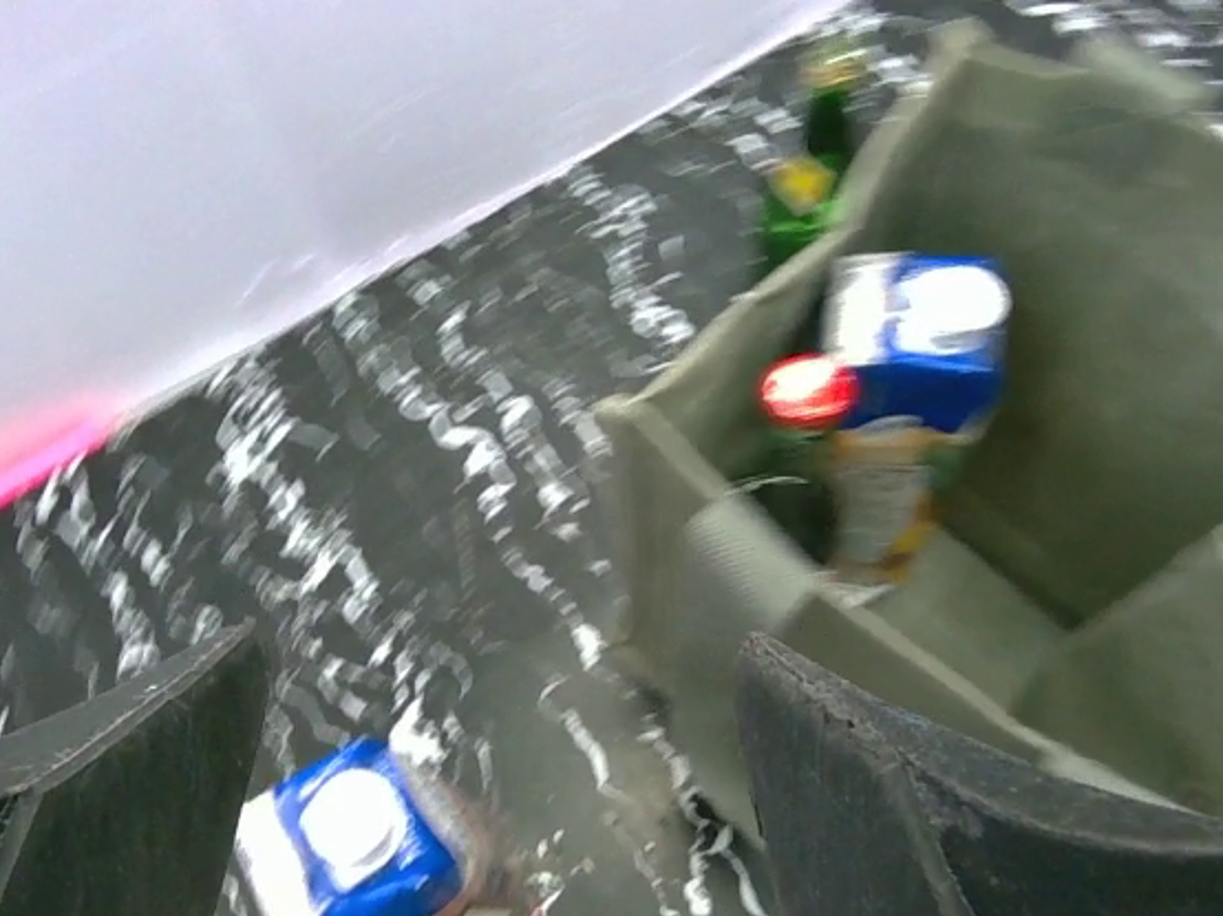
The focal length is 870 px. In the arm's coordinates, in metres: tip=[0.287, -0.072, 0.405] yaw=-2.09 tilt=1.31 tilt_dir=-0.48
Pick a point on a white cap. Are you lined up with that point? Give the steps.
White cap: pixel (356, 815)
Where the gripper would land if lowered straight down: (601, 850)
Error right in the picture ≈ -0.073 m
Error up in the picture ≈ -0.008 m, after correcting for the viewing angle (in raw pixels, the point is above the landing spot)
Picture right, in the arm's axes = (cos(yaw), sin(yaw)) = (cos(-2.09), sin(-2.09)) = (-0.496, -0.868)
Picture up, in the arm's axes = (-sin(yaw), cos(yaw)) = (0.868, -0.496)
Move = error right × picture right + error up × picture up = -0.073 × (-0.496, -0.868) + (-0.008) × (0.868, -0.496) = (0.029, 0.067) m
Goal = tip + move = (0.287, -0.072) + (0.029, 0.067) = (0.316, -0.005) m
Distance to move = √(0.029² + 0.067²) = 0.073 m
Lined up (within 0.02 m)? 0.073 ≥ 0.02, so no
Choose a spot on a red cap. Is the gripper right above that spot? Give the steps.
Red cap: pixel (809, 391)
Where the gripper would land if lowered straight down: (601, 850)
Error right in the picture ≈ 0.087 m
Error up in the picture ≈ 0.116 m
Picture right, in the arm's axes = (cos(yaw), sin(yaw)) = (cos(-2.09), sin(-2.09)) = (-0.496, -0.868)
Picture up, in the arm's axes = (-sin(yaw), cos(yaw)) = (0.868, -0.496)
Move = error right × picture right + error up × picture up = 0.087 × (-0.496, -0.868) + 0.116 × (0.868, -0.496) = (0.058, -0.133) m
Goal = tip + move = (0.287, -0.072) + (0.058, -0.133) = (0.345, -0.205) m
Distance to move = √(0.058² + (-0.133)²) = 0.145 m
Lined up (within 0.02 m)? 0.145 ≥ 0.02, so no
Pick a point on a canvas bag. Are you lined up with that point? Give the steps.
Canvas bag: pixel (1078, 171)
Where the gripper would land if lowered straight down: (601, 850)
Error right in the picture ≈ 0.202 m
Error up in the picture ≈ 0.215 m
Picture right, in the arm's axes = (cos(yaw), sin(yaw)) = (cos(-2.09), sin(-2.09)) = (-0.496, -0.868)
Picture up, in the arm's axes = (-sin(yaw), cos(yaw)) = (0.868, -0.496)
Move = error right × picture right + error up × picture up = 0.202 × (-0.496, -0.868) + 0.215 × (0.868, -0.496) = (0.086, -0.282) m
Goal = tip + move = (0.287, -0.072) + (0.086, -0.282) = (0.373, -0.354) m
Distance to move = √(0.086² + (-0.282)²) = 0.295 m
Lined up (within 0.02 m)? 0.295 ≥ 0.02, so no
